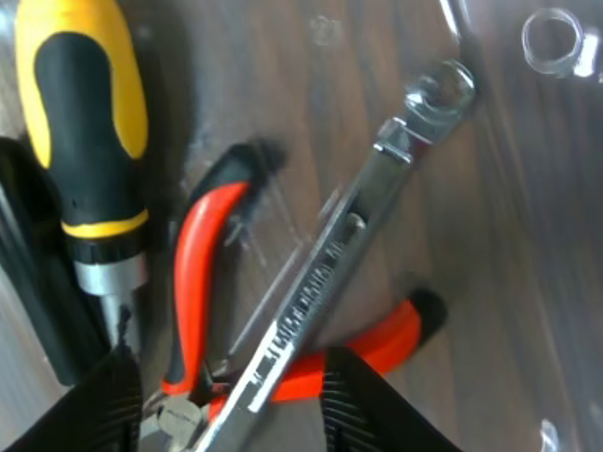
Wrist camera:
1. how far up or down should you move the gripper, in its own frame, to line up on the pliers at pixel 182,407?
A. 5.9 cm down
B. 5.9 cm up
A.
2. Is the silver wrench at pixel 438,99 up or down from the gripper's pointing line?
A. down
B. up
B.
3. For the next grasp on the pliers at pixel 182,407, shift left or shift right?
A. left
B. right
A.
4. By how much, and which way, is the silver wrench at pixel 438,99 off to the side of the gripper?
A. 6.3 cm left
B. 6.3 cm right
B.
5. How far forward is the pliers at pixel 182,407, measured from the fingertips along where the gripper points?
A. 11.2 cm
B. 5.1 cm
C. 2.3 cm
B.
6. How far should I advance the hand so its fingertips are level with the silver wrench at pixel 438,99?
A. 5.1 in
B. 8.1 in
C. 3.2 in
C.
